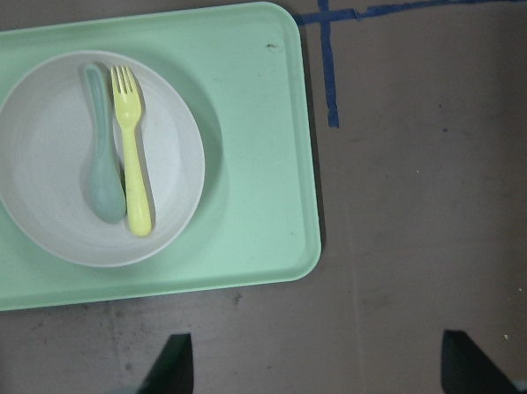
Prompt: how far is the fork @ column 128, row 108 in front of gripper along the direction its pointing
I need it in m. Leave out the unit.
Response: 0.241

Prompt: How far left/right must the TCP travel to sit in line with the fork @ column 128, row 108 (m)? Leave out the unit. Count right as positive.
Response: -0.160

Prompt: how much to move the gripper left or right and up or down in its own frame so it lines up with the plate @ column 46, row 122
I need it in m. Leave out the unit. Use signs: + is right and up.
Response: [-0.243, 0.101]

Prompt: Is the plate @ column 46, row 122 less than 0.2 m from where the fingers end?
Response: no

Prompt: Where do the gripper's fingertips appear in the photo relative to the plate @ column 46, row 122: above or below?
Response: below

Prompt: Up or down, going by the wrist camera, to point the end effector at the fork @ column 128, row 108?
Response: up

